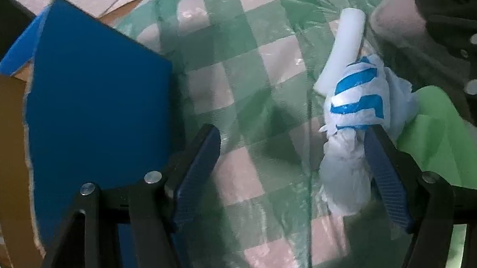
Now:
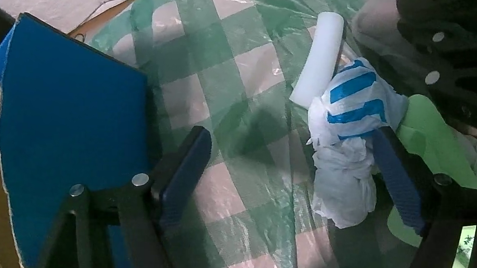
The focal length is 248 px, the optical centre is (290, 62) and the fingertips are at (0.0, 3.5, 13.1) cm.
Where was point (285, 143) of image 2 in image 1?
[305, 129]
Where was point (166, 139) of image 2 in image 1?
[190, 125]
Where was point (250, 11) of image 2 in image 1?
[273, 4]
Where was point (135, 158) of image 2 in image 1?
[159, 145]
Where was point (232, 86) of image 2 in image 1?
[256, 75]
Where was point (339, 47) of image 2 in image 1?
[360, 41]
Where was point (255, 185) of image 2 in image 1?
[275, 169]
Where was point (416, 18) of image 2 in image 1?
[433, 12]
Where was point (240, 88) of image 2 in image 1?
[264, 77]
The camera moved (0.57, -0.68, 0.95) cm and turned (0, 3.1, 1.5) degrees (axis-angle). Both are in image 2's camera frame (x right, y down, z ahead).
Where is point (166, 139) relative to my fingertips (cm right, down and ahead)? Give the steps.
Match in image 1: (190, 125)
Lens distortion: too large to triangulate
Depth by eye ≈ 14.9 cm
Right of the camera ≈ -8.5 cm
Down from the camera ≈ 5.3 cm
From the fingertips = (right, down, depth) - fingertips = (-8.5, 5.3, 14.9) - (0.0, 3.5, 13.1) = (-8.5, 1.8, 1.8) cm
If I closed now, would that point be between the fingertips? no
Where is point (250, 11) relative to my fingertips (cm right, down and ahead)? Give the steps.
Match in image 1: (273, 4)
Lens distortion: small
With the camera's turn undone = (273, 4) rotated by (0, -3.1, -1.5) degrees = (258, 4)
Parallax in x = 258 - 250 = 8 px, too small to triangulate
Depth by eye ≈ 18.6 cm
Right of the camera = (x - centre x) × depth / focal length = (250 - 290) × 18.6 / 248 = -3.0 cm
Down from the camera = (y - centre y) × depth / focal length = (11 - 62) × 18.6 / 248 = -3.8 cm
From the fingertips = (right, down, depth) - fingertips = (-3.0, -3.8, 18.6) - (0.0, 3.5, 13.1) = (-3.0, -7.3, 5.5) cm
If I closed now, would that point be between the fingertips? no
